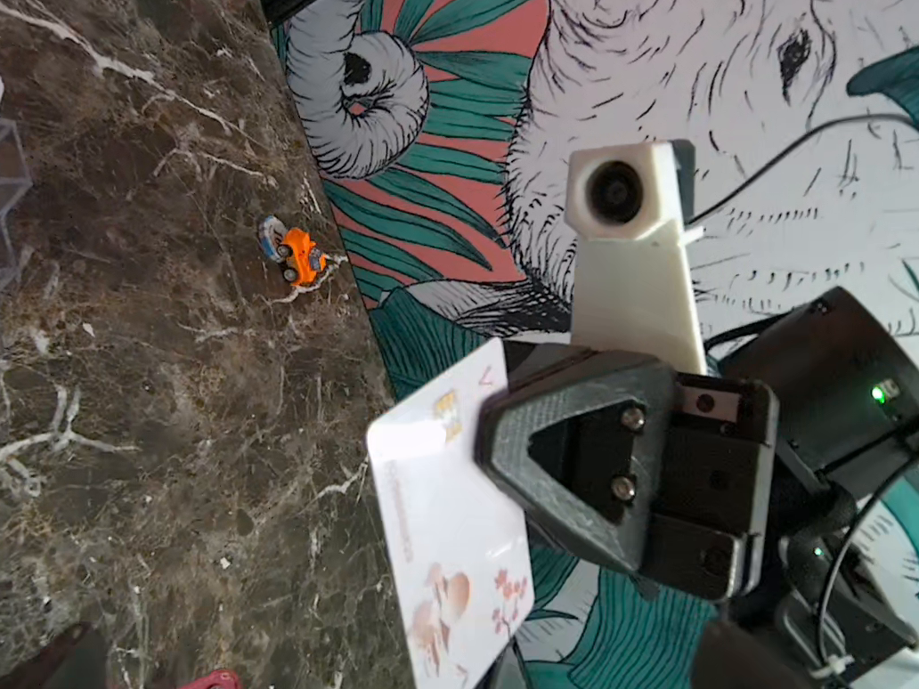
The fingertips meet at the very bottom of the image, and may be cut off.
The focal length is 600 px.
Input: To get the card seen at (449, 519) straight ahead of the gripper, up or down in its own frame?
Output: down
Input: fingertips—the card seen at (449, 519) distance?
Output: 6.0 cm
